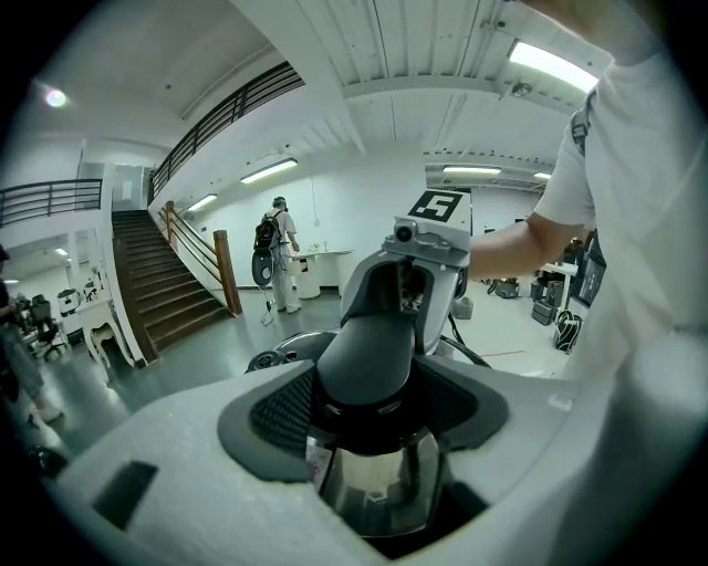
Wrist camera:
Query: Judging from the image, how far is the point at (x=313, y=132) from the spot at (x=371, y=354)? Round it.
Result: Roughly 3.0 m.
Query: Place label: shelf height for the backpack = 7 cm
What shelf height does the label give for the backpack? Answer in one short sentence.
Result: The label gives a shelf height of 7 cm for the backpack.
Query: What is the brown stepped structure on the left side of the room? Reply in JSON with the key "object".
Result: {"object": "staircase"}
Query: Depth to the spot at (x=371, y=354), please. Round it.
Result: About 0.1 m from the camera.
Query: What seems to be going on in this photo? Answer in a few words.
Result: Handling or setting up a gripper device
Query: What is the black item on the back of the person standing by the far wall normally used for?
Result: It is a backpack, normally used for carrying things on your back.
